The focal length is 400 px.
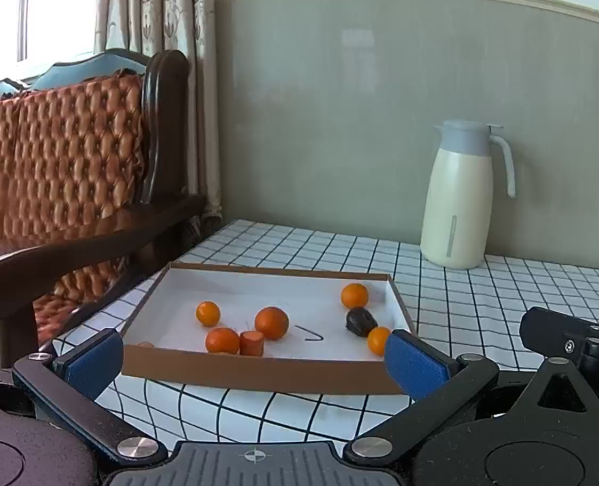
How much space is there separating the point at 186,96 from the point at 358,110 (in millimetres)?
391

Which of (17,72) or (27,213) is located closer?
(27,213)

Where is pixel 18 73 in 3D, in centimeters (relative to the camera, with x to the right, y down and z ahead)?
(-103.8, -64.5, 112.1)

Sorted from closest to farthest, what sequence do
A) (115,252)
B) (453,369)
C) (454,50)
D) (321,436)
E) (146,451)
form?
(146,451)
(453,369)
(321,436)
(115,252)
(454,50)

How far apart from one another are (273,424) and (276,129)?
2.217ft

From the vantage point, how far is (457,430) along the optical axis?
0.066 m

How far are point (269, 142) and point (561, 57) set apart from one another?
702 millimetres

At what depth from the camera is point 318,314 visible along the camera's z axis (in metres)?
0.549

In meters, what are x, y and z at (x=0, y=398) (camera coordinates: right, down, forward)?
(-0.072, 0.039, 0.072)

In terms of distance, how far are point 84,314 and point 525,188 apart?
0.920 meters

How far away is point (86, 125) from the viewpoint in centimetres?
79.5

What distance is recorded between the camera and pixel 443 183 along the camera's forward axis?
69.3 cm

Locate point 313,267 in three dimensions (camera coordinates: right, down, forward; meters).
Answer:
(0.026, 0.043, 0.710)

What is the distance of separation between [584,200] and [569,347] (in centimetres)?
79.2

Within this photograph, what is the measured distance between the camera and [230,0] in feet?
2.651

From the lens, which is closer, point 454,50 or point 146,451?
point 146,451

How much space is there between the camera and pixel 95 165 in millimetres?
790

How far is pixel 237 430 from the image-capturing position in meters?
0.368

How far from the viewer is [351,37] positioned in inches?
30.21

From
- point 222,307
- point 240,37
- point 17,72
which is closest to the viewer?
point 222,307

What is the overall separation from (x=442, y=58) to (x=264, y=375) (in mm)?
701

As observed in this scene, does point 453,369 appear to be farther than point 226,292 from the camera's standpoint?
No

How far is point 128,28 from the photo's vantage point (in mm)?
802
